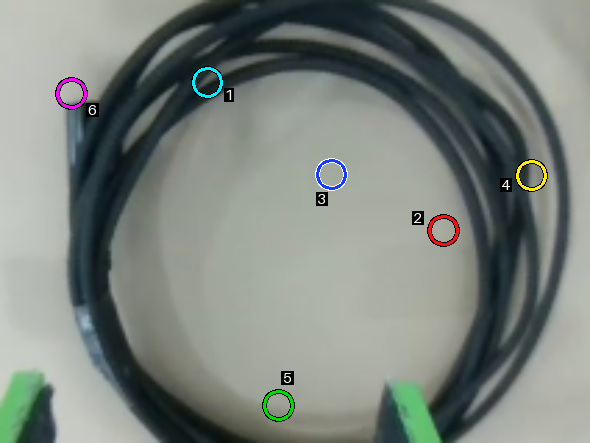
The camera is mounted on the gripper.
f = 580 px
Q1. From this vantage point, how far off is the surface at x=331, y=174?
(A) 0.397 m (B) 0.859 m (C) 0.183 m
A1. (C) 0.183 m

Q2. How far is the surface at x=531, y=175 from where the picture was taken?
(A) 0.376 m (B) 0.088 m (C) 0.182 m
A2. (C) 0.182 m

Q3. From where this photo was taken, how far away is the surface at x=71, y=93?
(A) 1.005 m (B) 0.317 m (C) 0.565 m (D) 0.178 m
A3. (D) 0.178 m

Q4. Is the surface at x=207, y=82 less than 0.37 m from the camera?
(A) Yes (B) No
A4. (A) Yes

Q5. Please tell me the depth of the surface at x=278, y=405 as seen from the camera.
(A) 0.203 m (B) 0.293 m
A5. (A) 0.203 m

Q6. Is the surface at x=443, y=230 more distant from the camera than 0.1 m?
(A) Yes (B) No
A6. (A) Yes

